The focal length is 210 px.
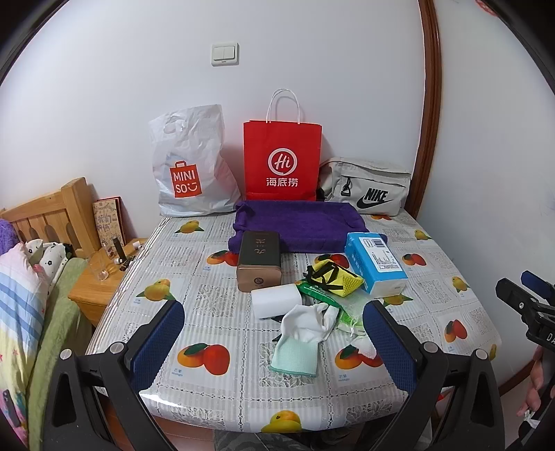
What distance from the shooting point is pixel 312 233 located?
1.862 feet

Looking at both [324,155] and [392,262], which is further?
[324,155]

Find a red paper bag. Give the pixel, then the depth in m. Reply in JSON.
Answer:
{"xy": [281, 159], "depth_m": 0.595}

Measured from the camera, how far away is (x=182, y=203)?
0.575m

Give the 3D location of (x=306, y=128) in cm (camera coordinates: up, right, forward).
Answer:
(32.1, 9.3, 54.6)

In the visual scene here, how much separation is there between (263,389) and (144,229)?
2.748 ft

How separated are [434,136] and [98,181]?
4.695ft

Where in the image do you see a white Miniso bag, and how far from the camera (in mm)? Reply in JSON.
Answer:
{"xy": [191, 167], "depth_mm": 505}

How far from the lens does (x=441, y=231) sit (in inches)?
26.32

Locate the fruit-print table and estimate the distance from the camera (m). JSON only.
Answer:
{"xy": [450, 277], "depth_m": 0.433}

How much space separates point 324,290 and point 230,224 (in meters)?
0.339

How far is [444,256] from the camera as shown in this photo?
51.0 cm

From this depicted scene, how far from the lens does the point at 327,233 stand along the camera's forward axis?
565 millimetres

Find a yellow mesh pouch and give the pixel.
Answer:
(334, 274)

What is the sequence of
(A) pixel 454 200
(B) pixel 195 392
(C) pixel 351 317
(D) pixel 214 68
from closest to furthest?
(B) pixel 195 392 < (C) pixel 351 317 < (D) pixel 214 68 < (A) pixel 454 200

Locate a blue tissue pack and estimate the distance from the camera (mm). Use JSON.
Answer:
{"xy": [377, 260], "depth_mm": 397}

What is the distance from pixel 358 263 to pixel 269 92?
58.8cm

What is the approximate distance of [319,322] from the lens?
11.99 inches

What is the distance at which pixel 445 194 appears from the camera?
624 millimetres

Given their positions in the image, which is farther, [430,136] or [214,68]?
[430,136]

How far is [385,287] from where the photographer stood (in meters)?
0.369

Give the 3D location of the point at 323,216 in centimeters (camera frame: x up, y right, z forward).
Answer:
(7.6, 15.2, 64.2)

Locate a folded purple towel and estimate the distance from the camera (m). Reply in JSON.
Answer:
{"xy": [298, 223], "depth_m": 0.604}
